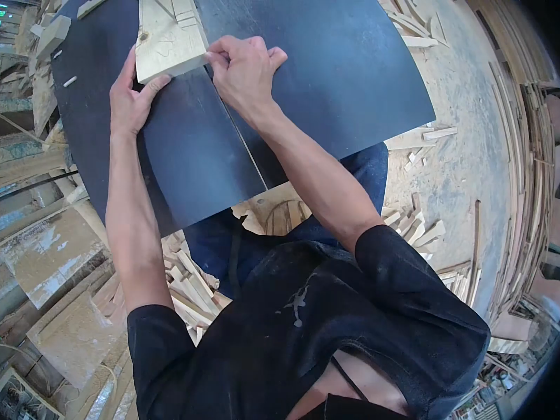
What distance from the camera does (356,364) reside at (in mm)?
152

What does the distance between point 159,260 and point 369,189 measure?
47.8cm

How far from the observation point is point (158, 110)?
28.2 cm

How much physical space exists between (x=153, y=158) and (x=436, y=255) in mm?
1716

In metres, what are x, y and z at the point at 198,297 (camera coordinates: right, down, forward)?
(-0.464, 0.512, 1.109)

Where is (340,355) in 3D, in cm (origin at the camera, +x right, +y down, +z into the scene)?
(6.2, 13.7, 16.6)

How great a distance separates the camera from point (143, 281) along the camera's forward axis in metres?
0.219

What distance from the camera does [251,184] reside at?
0.335 meters

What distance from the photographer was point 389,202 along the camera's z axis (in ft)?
3.664

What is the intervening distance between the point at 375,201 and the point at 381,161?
0.103m

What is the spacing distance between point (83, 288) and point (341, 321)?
139.6cm

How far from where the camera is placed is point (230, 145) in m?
0.311

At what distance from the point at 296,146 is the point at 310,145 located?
0.077ft

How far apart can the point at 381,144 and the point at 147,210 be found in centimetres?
55.6

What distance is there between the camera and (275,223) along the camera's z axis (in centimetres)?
93.3

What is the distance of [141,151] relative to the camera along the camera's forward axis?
305mm

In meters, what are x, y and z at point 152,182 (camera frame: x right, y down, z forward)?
(-0.216, -0.049, 0.321)

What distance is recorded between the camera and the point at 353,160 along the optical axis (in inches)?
20.48
